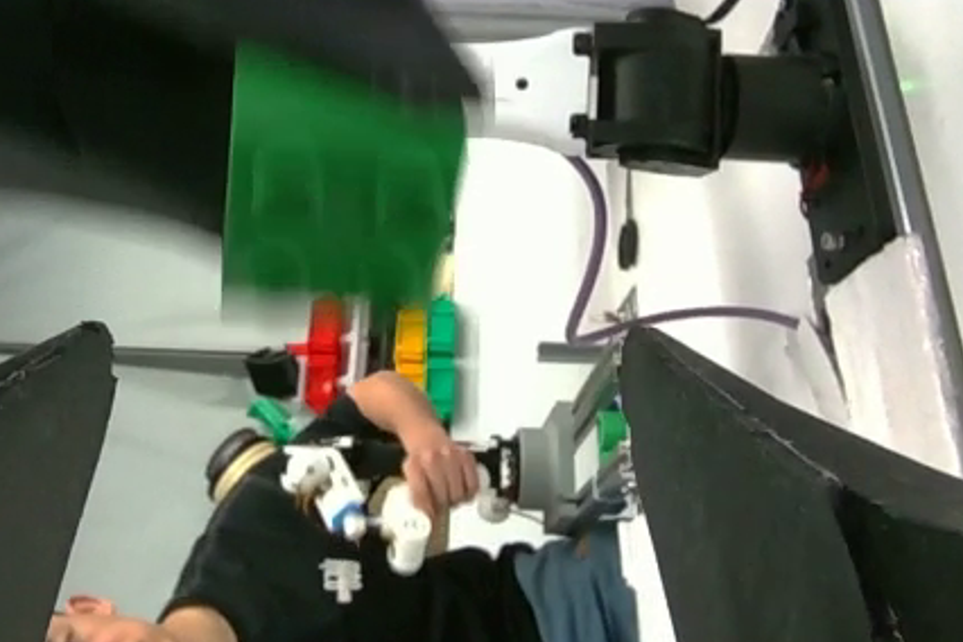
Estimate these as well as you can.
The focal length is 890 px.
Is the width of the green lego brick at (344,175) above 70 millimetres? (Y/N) N.
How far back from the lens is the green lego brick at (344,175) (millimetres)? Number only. 125
